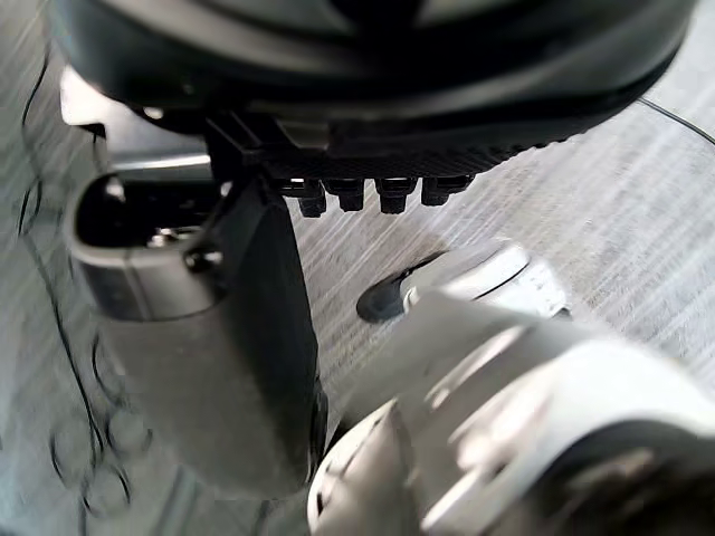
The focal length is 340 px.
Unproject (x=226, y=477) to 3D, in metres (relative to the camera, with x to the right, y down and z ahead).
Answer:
(-0.026, 0.039, 0.063)

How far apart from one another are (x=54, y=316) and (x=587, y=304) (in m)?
1.05

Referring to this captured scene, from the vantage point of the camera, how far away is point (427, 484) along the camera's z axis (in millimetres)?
91

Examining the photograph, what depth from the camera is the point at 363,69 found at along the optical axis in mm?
44

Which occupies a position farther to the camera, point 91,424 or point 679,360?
point 91,424

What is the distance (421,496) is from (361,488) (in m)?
0.02

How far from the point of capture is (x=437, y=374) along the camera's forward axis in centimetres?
12.5

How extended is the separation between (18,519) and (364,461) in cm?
118.6

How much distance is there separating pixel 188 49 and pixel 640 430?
0.396 feet

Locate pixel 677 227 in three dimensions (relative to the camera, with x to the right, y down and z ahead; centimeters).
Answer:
(46.7, -6.8, 50.2)

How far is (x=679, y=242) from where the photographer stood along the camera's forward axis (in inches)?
19.75

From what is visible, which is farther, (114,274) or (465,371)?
(465,371)

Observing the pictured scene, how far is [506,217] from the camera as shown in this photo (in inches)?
21.66

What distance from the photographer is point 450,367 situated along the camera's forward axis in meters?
0.12

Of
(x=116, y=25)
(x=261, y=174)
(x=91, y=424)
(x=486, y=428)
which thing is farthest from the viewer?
(x=91, y=424)

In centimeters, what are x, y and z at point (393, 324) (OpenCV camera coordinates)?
(5.0, 9.0, 58.7)

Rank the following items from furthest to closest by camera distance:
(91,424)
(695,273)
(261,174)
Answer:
1. (91,424)
2. (695,273)
3. (261,174)

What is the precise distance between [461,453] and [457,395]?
2.0 centimetres

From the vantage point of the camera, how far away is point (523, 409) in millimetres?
98

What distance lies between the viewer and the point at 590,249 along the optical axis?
0.53 metres

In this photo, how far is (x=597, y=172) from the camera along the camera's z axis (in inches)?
20.66

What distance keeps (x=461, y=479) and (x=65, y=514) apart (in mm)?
1065

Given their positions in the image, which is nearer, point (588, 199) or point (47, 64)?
point (588, 199)
